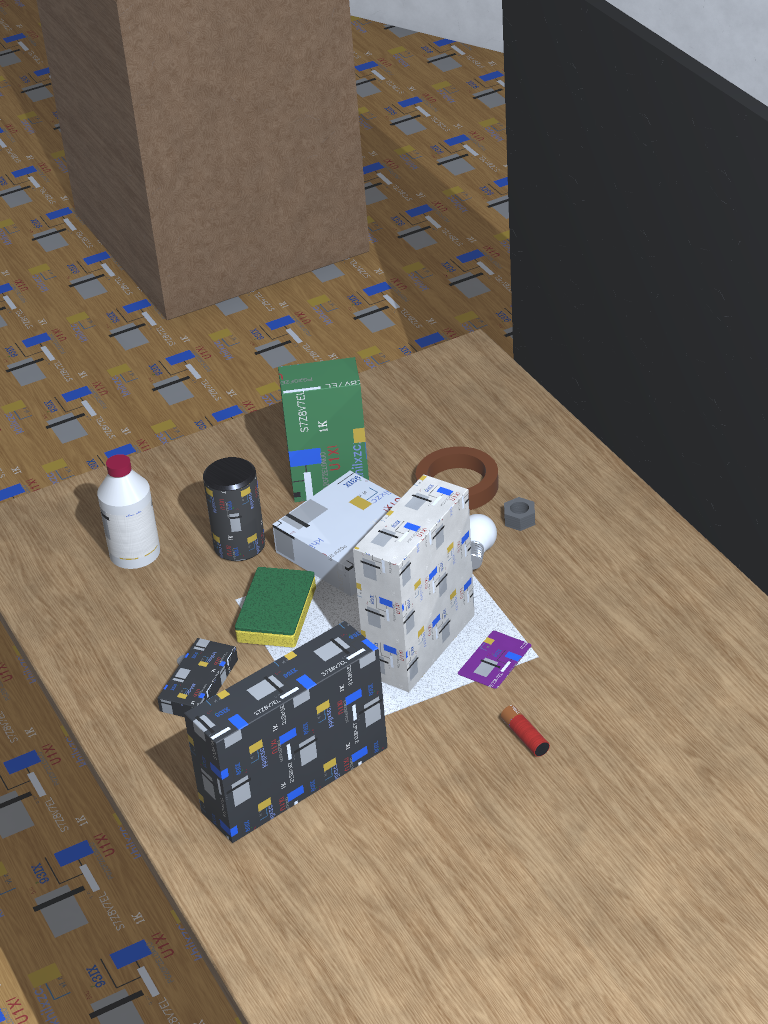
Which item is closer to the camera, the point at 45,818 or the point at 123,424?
the point at 45,818

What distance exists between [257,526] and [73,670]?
0.976 feet

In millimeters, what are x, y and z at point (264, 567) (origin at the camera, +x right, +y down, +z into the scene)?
(-148, 69, 2553)

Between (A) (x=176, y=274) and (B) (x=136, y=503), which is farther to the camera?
(A) (x=176, y=274)

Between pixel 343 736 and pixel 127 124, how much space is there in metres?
2.104

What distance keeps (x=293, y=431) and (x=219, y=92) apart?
1626mm

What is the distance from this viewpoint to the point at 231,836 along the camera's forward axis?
2.231 metres

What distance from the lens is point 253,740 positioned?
217.8 cm

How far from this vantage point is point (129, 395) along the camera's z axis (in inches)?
161.56

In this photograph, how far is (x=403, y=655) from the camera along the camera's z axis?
2367mm

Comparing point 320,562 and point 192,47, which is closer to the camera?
point 320,562

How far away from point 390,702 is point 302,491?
39.8 cm

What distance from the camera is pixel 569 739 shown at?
2328 millimetres

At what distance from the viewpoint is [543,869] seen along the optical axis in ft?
7.163

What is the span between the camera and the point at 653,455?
2.763 metres

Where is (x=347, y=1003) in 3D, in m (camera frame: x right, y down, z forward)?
(-0.037, 0.492, 2.065)

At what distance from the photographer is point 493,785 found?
228.1 centimetres
